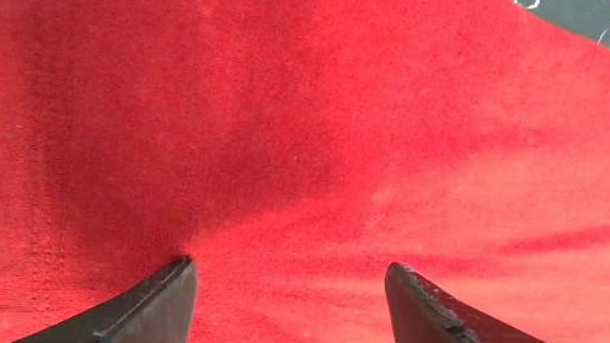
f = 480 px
Report the depth value at the red cloth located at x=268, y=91. Round it.
13 cm.
Are you pointing at the red cloth closely enough that the miss is under 3.1 cm? Answer yes or no.
No.
